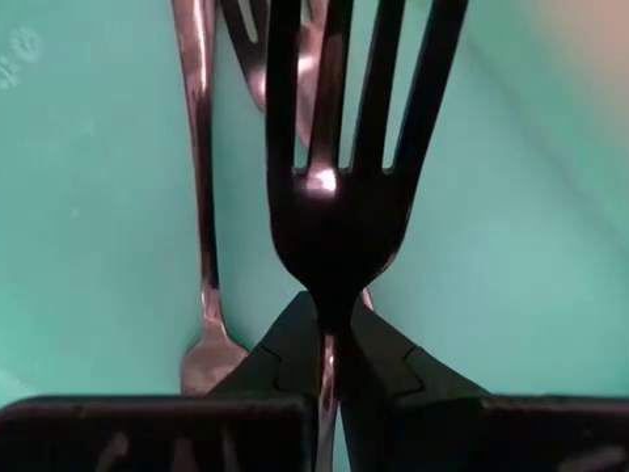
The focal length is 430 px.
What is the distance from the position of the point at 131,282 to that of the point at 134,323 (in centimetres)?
1.4

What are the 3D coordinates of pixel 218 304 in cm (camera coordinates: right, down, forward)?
(-3.0, 2.1, 13.0)

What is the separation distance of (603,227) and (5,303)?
189 mm

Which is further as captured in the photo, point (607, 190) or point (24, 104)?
point (607, 190)

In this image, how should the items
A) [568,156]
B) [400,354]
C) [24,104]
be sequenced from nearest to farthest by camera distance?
[400,354] → [24,104] → [568,156]

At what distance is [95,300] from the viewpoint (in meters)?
0.128

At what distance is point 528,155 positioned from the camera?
13.1 cm

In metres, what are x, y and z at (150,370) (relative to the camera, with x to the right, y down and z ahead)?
(-0.054, 0.044, 0.135)

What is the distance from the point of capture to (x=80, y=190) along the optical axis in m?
0.119

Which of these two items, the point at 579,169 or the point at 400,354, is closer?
the point at 400,354

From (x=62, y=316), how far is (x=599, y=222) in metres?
0.172

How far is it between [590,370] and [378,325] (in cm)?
11.2

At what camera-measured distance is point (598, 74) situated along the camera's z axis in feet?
0.411

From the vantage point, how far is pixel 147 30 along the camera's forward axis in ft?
0.363

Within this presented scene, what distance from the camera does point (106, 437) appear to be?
0.034 metres

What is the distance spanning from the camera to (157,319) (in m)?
0.131

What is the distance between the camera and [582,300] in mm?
145
